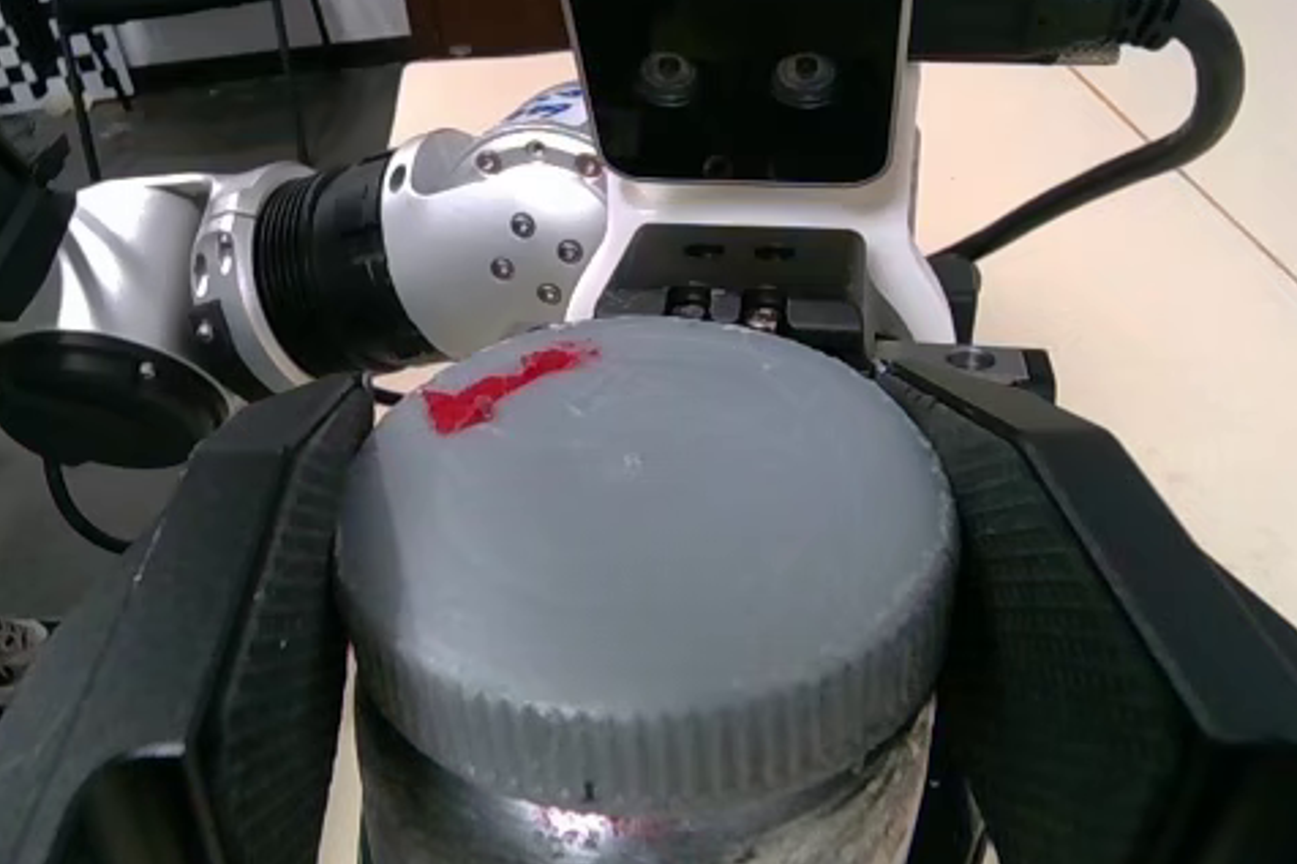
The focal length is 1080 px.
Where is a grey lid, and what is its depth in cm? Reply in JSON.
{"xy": [647, 489], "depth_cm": 8.1}
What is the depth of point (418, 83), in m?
0.730
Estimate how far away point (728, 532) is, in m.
0.076
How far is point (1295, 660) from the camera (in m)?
0.060
